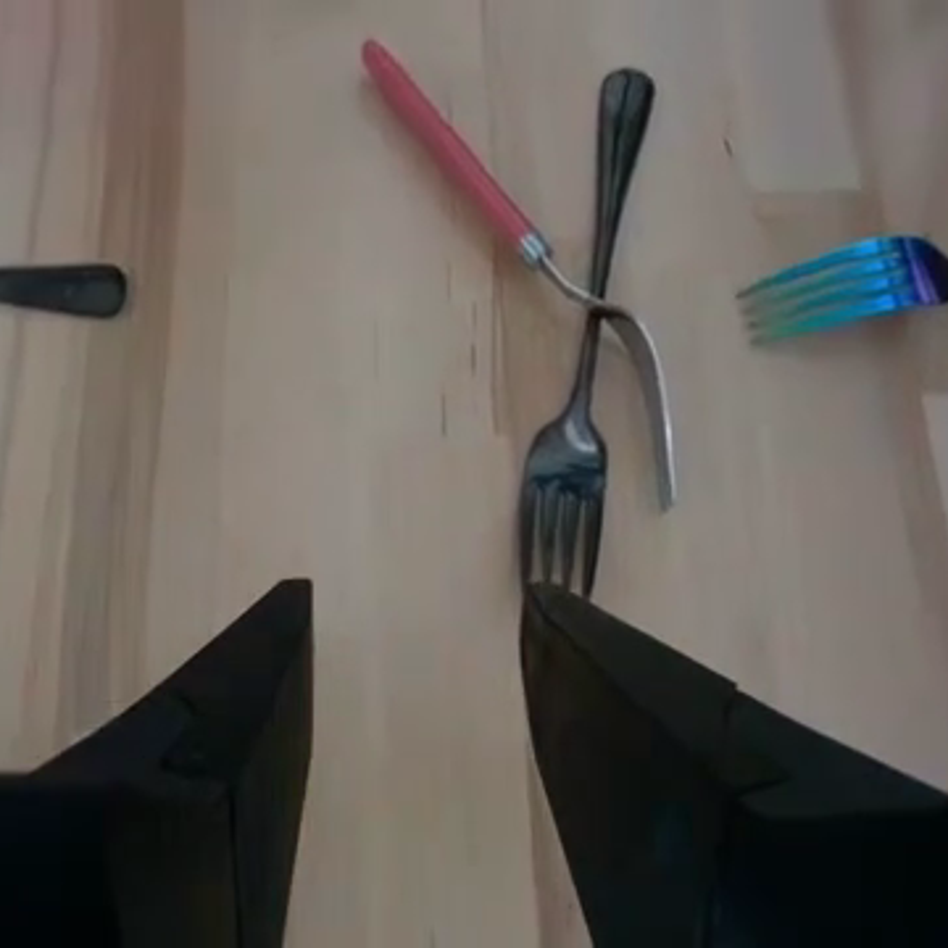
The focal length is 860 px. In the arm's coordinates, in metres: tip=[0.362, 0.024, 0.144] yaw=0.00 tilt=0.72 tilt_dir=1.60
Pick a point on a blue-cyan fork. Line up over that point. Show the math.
Blue-cyan fork: pixel (891, 275)
Going straight down, the gripper lands at: (411, 731)
Gap right in the image ≈ 0.157 m
Gap up in the image ≈ 0.137 m
Image right, in the arm's axes = (cos(yaw), sin(yaw)) = (cos(0.00), sin(0.00)) = (1.000, 0.000)
Image up, in the arm's axes = (-sin(yaw), cos(yaw)) = (0.000, 1.000)
Move = gap right × image right + gap up × image up = 0.157 × (1.000, 0.000) + 0.137 × (0.000, 1.000) = (0.157, 0.137) m
Target = tip + move = (0.362, 0.024) + (0.157, 0.137) = (0.519, 0.161) m
Distance to move = √(0.157² + 0.137²) = 0.208 m
Lined up already (within 0.02 m)? 0.208 ≥ 0.02, so no
